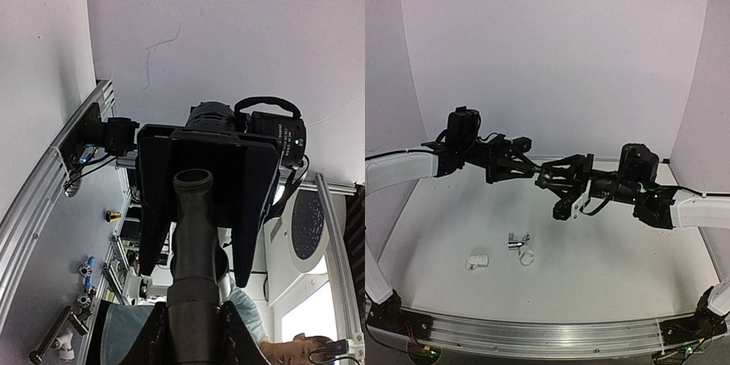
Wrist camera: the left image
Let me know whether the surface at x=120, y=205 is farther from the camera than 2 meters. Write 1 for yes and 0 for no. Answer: 0
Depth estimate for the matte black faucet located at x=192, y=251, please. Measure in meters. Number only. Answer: 0.095
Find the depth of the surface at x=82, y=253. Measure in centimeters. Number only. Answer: 67.8
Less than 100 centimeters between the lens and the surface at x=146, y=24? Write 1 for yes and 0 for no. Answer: 1
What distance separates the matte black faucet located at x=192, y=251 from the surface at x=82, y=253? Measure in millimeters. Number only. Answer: 672
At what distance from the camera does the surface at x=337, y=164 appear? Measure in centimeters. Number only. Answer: 78.7
